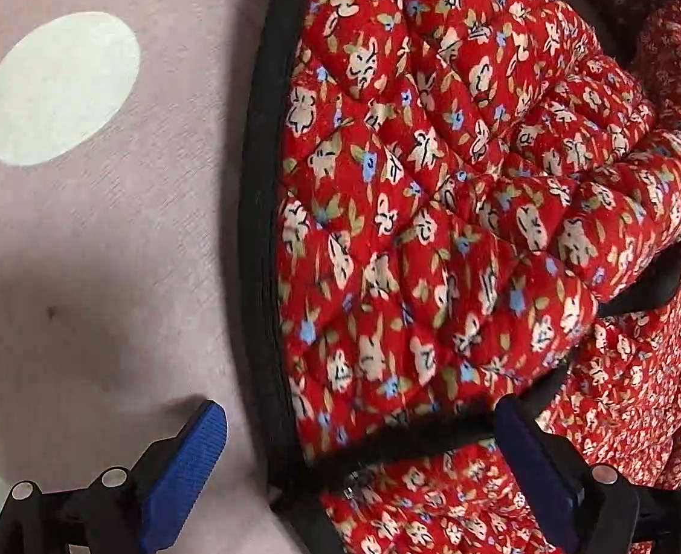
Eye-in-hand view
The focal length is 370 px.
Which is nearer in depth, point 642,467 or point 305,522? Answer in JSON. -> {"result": "point 305,522"}
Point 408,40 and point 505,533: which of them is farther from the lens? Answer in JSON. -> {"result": "point 505,533"}
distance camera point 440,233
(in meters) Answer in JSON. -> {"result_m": 0.110}
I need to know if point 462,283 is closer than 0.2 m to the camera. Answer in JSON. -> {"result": true}
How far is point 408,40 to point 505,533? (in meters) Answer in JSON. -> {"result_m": 0.217}
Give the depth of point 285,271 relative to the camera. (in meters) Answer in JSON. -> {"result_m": 0.101}
